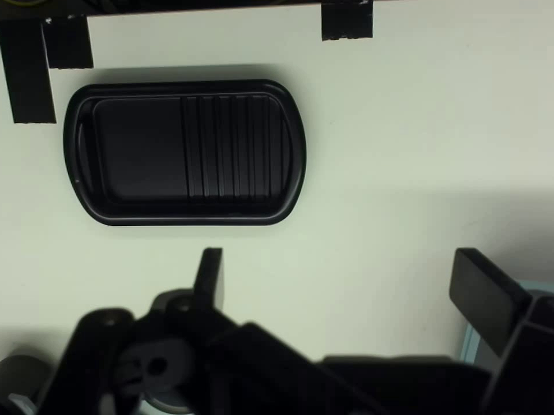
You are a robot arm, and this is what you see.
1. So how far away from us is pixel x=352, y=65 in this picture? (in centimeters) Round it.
I'd estimate 44cm.
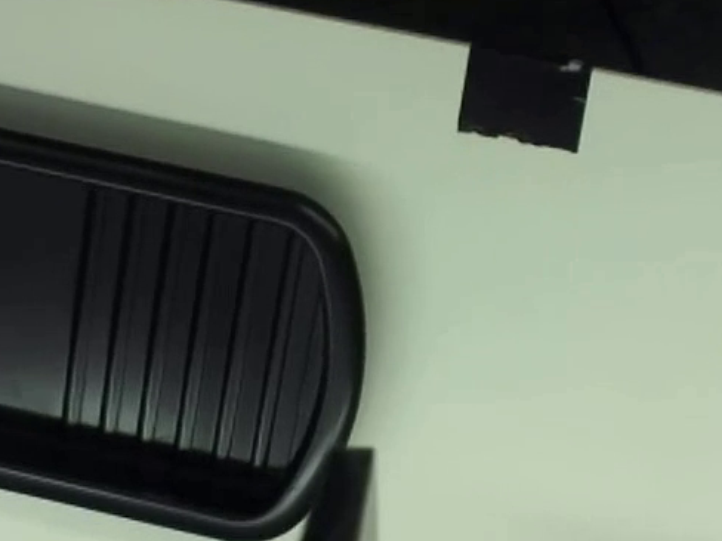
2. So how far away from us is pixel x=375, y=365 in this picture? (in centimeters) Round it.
I'd estimate 47cm.
